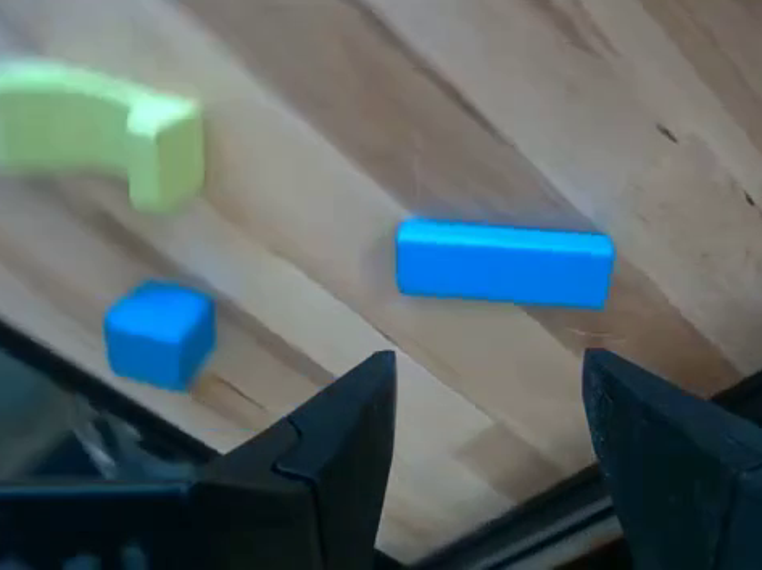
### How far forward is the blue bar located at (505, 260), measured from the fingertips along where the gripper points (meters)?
0.080

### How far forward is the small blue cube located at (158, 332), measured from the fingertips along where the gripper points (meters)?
0.088

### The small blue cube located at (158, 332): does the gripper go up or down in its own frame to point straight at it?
down

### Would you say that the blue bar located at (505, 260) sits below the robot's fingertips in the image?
no

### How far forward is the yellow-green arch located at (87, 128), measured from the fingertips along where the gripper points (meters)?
0.085

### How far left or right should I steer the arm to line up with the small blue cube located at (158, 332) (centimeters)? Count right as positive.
-12.4

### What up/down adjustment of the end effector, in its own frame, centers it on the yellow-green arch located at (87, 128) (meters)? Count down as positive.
-0.043

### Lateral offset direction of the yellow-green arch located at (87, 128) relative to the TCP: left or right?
left

